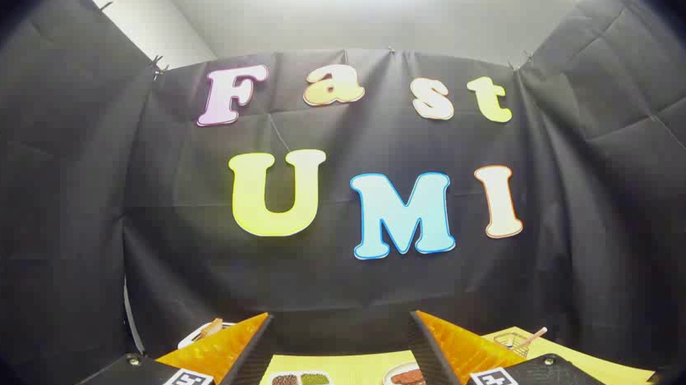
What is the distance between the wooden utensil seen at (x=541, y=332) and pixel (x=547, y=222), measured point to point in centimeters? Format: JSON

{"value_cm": 57.1}

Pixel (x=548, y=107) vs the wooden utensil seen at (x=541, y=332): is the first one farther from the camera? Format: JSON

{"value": true}

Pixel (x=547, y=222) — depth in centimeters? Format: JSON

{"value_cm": 80.3}

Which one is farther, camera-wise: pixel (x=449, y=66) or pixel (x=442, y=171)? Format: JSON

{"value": "pixel (x=449, y=66)"}

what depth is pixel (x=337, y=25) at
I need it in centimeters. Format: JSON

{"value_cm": 175.3}

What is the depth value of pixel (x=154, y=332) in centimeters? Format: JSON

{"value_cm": 64.9}

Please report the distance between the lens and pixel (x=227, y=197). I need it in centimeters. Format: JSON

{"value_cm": 78.6}

